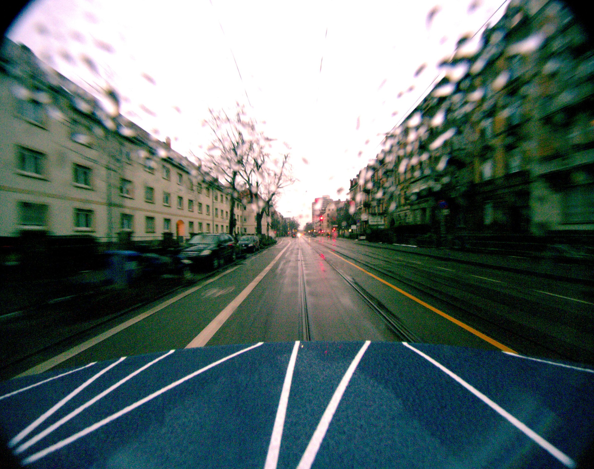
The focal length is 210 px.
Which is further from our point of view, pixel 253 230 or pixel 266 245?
pixel 253 230

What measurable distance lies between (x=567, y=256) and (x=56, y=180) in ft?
87.7

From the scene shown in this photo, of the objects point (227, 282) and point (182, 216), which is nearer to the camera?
point (227, 282)

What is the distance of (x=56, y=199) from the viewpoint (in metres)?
12.8

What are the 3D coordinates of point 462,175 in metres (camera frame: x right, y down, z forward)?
(17.30, -6.49, 22.02)

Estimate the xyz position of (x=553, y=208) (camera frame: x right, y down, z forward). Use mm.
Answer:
(17124, -1917, 13991)

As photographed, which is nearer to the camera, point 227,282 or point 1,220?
point 227,282

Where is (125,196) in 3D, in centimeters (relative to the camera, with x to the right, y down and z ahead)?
(-1495, -352, 1811)

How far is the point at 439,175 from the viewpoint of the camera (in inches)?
975

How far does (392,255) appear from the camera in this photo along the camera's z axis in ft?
46.0

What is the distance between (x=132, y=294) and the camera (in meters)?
5.98

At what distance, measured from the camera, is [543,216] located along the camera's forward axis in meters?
14.6

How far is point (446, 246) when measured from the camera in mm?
16907

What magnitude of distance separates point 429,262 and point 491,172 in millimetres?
14870

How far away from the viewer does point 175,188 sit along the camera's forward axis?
25.0m

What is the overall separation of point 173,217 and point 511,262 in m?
29.0

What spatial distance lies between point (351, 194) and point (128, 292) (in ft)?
222

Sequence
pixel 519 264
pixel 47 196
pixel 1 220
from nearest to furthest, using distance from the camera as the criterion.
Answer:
1. pixel 519 264
2. pixel 1 220
3. pixel 47 196

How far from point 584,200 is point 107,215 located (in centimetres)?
3219

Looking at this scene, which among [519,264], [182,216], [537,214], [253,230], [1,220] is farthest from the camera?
[253,230]

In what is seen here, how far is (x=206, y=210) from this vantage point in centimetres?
3311

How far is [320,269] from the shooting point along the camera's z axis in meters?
9.34

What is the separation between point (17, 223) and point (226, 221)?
103 ft
